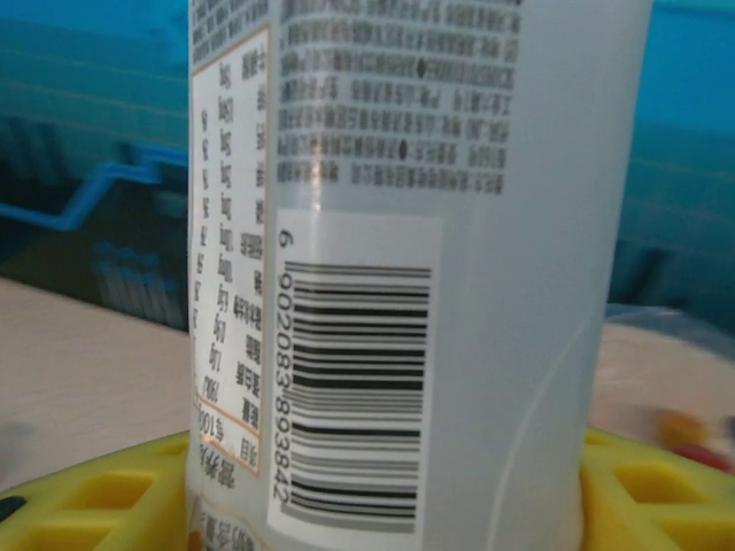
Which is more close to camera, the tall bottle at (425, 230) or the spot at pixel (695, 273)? tall bottle at (425, 230)
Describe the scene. A whitish bottle with a barcode and Chinese text on its label fills the middle of the view, with the print upside down or sideways. Yellow gripper parts with square openings sit on either side at the bottom. Behind it are a pale surface and a blurry blue and dark background.
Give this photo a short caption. Upside-down bottle label, close up
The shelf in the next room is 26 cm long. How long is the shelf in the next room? 26 cm
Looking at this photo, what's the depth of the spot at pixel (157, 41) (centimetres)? 42.4
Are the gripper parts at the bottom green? No, they're yellow.
